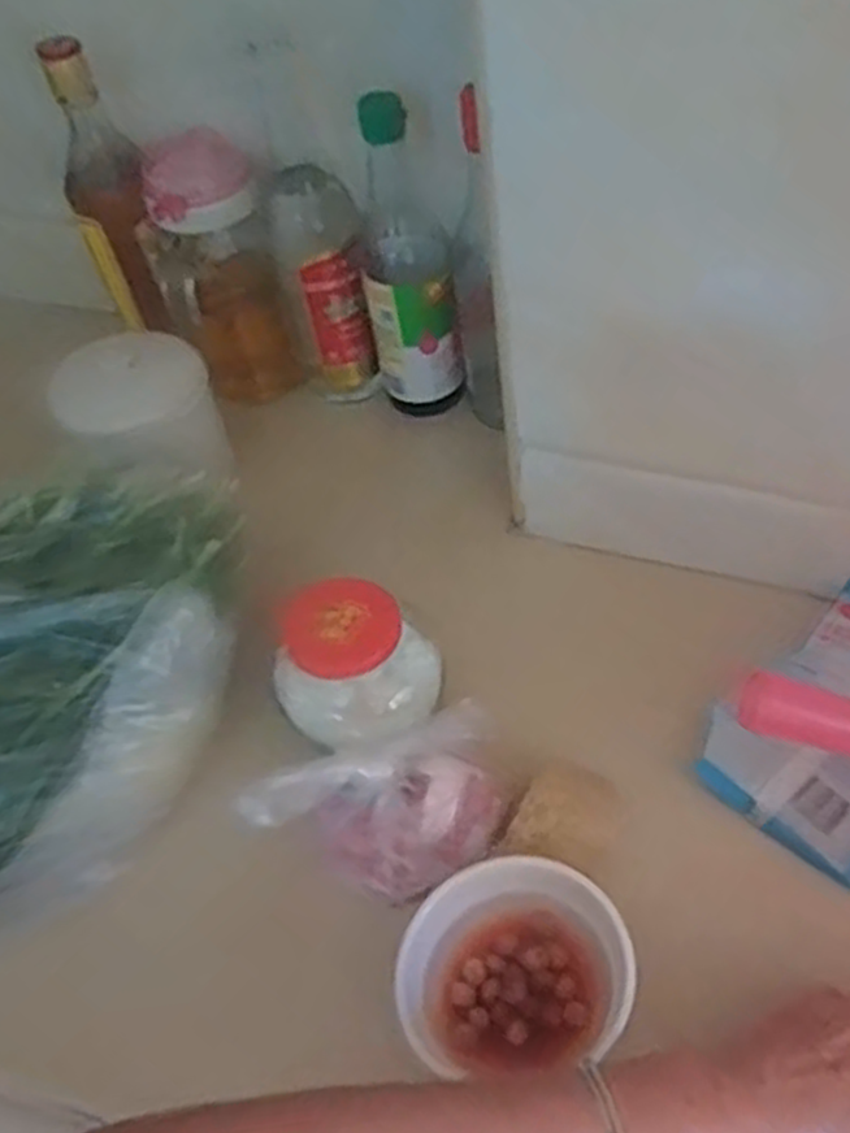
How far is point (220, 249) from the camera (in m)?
0.718
